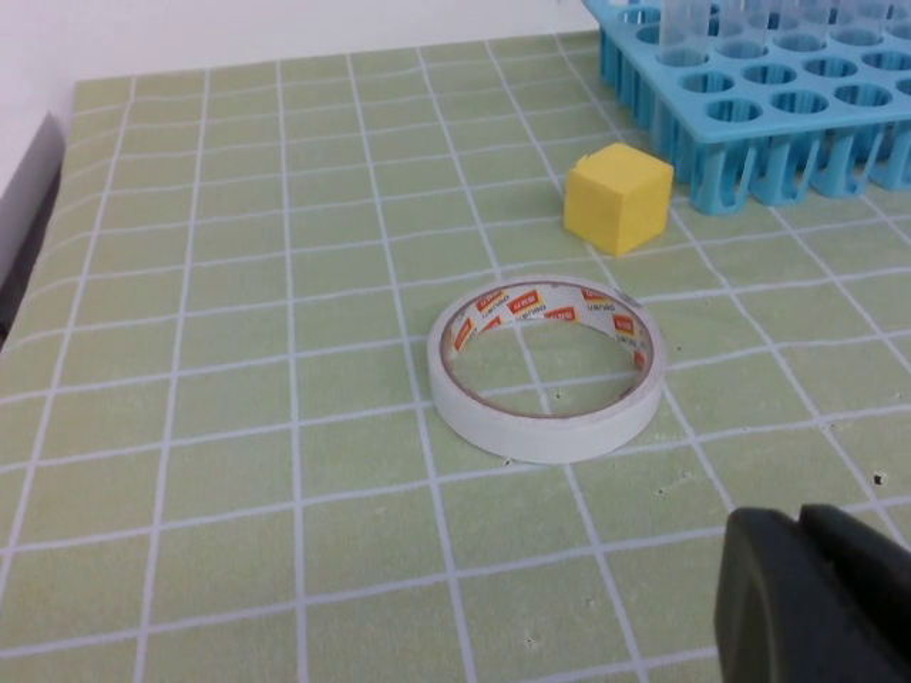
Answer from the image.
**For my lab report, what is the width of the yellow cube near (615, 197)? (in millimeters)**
It's about 51 mm across.

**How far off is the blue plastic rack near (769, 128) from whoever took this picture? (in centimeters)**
Around 39.9 cm.

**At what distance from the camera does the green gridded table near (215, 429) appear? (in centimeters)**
Roughly 33.6 cm.

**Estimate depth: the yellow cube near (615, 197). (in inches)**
15.5 in.

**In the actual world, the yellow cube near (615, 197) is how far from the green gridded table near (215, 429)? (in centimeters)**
My estimate is 20.2 cm.

